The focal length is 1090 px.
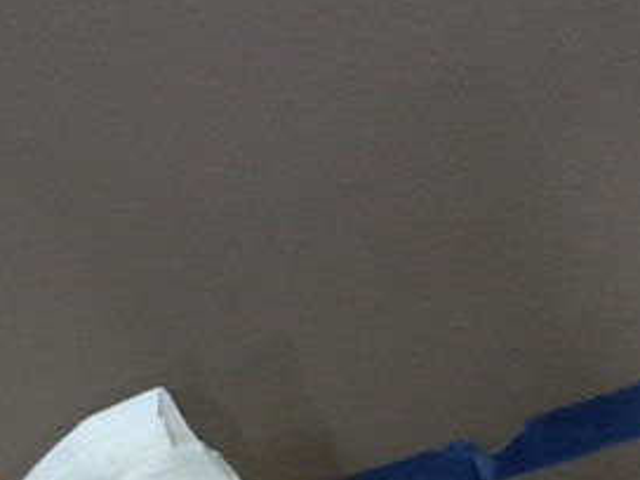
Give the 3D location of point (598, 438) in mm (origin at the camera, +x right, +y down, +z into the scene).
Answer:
(53, 37, 218)

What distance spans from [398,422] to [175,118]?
7.5cm

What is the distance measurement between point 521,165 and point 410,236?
1.00 inches

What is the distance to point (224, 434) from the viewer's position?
229 millimetres

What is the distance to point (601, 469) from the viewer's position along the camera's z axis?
0.219 metres

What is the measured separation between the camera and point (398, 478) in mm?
225

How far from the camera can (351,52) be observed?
21.3 cm

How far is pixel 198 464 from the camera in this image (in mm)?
228

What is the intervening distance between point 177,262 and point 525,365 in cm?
7.2

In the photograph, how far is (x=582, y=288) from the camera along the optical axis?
214mm

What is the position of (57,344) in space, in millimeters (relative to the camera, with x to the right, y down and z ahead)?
(-56, 22, 231)

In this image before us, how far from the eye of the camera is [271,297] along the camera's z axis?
0.223m

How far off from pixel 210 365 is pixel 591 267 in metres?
0.078

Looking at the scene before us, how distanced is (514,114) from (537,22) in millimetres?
18

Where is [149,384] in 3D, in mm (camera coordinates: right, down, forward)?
(-36, 30, 230)

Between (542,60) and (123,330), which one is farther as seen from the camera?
(123,330)

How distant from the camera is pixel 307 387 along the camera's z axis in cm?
22.5

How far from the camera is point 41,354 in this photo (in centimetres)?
23.2

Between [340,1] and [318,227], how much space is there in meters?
0.045
